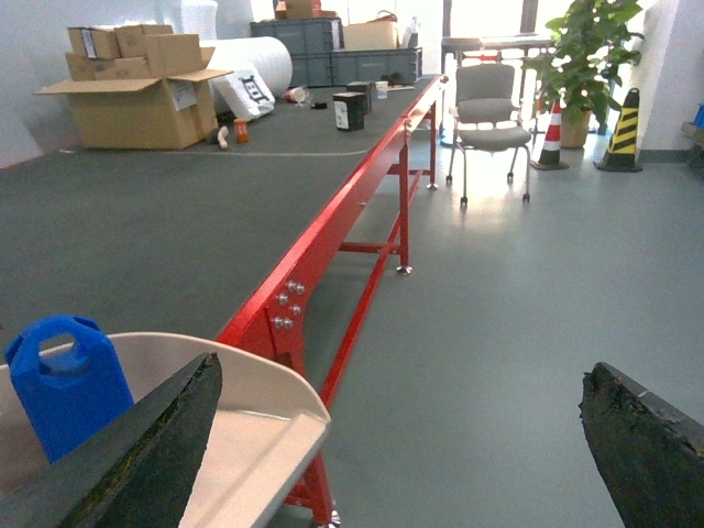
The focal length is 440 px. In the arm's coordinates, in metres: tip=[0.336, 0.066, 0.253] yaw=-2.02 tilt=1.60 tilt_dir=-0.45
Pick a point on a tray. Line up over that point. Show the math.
Tray: at (265, 422)
Where the gripper would land: below the image
Offset right in the image: about -0.080 m
Offset up in the image: about 0.113 m
Image right, in the arm's axes = (cos(yaw), sin(yaw)) = (cos(-2.02), sin(-2.02)) = (-0.434, -0.901)
Image up, in the arm's axes = (-sin(yaw), cos(yaw)) = (0.901, -0.434)
Move = offset right * image right + offset up * image up = -0.080 * (-0.434, -0.901) + 0.113 * (0.901, -0.434) = (0.137, 0.023) m
Target = tip + move = (0.336, 0.066) + (0.137, 0.023) = (0.473, 0.089) m
Length of the move = sqrt(0.137^2 + 0.023^2) = 0.139 m
Lined up before the move (within 0.02 m)? 0.139 >= 0.02, so no
